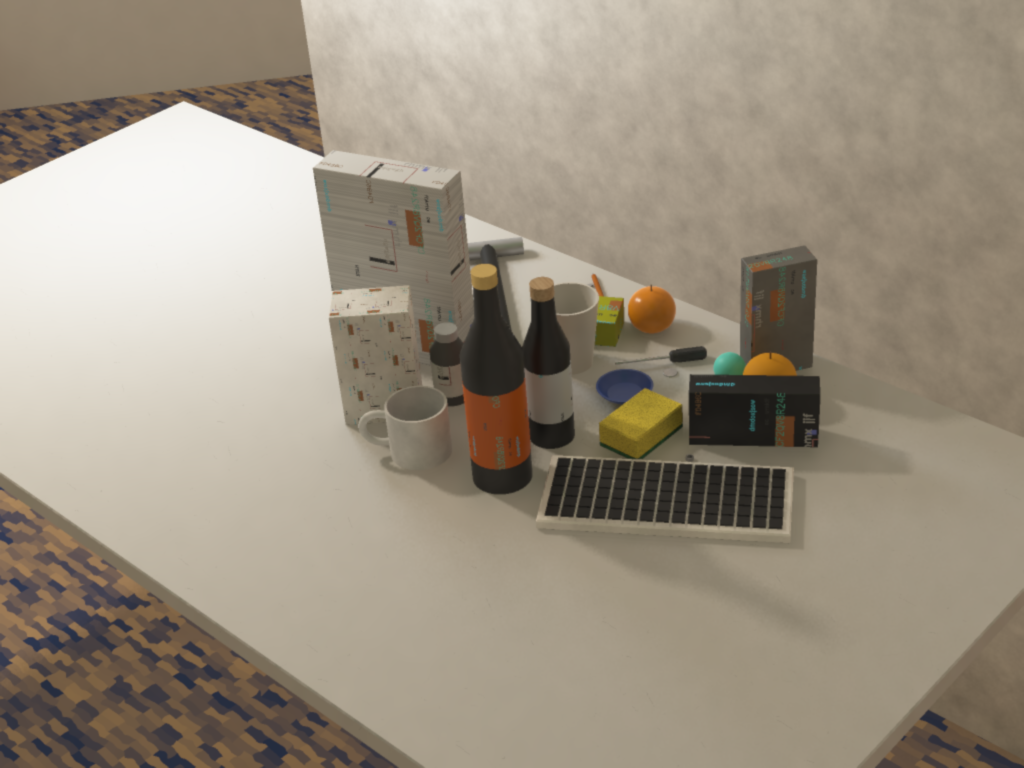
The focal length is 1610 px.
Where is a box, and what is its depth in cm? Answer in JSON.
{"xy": [754, 410], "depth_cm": 200.8}
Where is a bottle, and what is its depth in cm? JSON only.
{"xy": [495, 393], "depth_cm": 190.9}
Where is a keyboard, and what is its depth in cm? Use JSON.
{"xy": [668, 498], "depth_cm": 194.1}
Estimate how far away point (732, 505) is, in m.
1.926
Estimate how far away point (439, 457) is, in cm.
204.8
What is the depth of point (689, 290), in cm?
278.4
